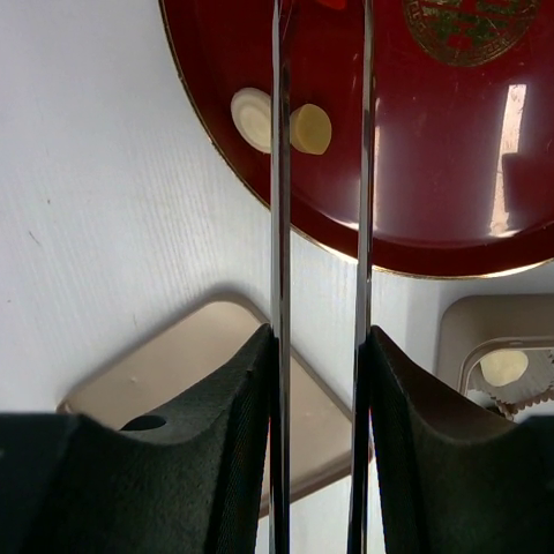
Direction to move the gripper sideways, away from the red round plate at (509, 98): left.
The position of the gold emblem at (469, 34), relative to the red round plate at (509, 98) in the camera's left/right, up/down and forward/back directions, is 2.6 centimeters to the left, 2.8 centimeters up and 1.3 centimeters back.
